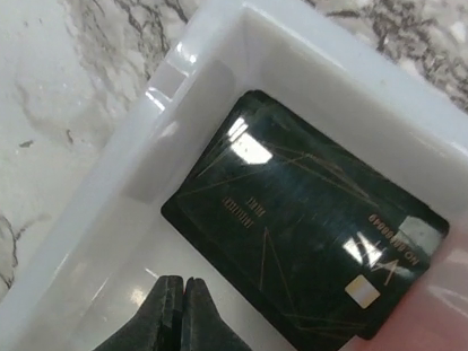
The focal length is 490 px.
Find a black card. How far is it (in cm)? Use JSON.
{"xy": [314, 234], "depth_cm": 18.6}
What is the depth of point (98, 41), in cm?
20.5
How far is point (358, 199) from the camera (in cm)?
18.5
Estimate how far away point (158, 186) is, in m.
0.17
